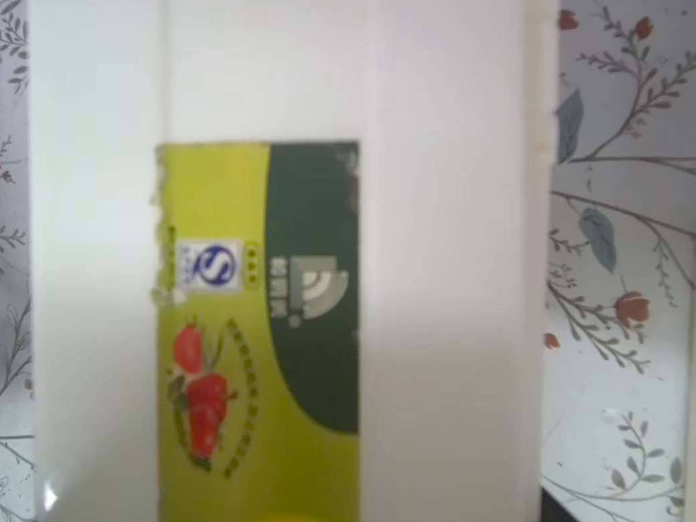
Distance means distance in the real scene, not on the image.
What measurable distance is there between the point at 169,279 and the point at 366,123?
36mm

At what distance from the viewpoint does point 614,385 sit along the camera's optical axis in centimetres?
17.8

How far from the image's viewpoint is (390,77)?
65mm

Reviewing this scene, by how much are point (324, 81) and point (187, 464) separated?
0.06m

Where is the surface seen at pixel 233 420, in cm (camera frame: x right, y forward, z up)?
(-1.8, 6.7, -2.2)

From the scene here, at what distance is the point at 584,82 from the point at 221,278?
171 millimetres

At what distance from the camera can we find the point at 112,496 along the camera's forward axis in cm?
6.6

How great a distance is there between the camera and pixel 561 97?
180mm

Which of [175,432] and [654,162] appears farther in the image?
[654,162]

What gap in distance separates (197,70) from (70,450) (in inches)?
2.23

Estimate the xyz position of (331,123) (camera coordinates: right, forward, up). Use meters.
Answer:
(-0.003, 0.065, 0.019)

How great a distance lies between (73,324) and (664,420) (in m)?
0.20

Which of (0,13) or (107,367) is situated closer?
(107,367)

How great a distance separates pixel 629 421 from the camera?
0.18m

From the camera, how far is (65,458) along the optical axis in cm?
6.5

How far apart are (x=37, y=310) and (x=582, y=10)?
203 millimetres

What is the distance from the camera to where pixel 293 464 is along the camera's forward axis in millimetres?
68

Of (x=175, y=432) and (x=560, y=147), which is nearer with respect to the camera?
(x=175, y=432)

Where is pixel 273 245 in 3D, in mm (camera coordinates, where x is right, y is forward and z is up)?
(-11, 65, 2)

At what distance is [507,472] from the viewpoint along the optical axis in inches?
2.92

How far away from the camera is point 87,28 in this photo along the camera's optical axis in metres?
0.06
